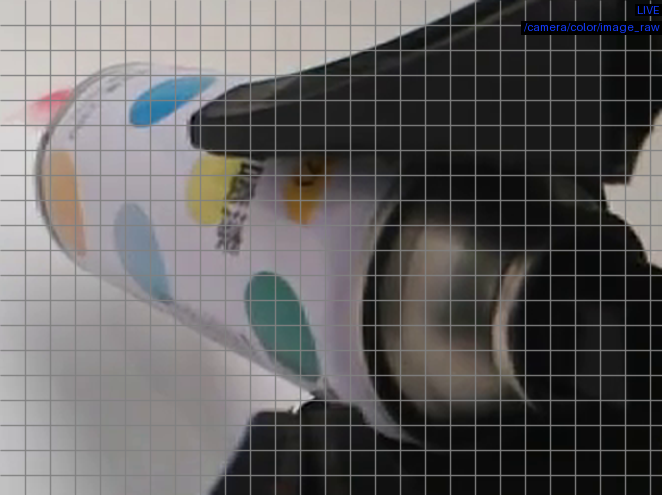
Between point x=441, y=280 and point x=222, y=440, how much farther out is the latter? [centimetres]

12.8

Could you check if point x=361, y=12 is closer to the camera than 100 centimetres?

Yes.

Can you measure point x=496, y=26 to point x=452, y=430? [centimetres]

6.1

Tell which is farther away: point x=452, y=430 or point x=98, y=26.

point x=98, y=26

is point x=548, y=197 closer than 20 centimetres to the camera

Yes.

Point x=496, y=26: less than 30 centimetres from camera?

Yes.

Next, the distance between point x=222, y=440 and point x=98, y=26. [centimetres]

17.7

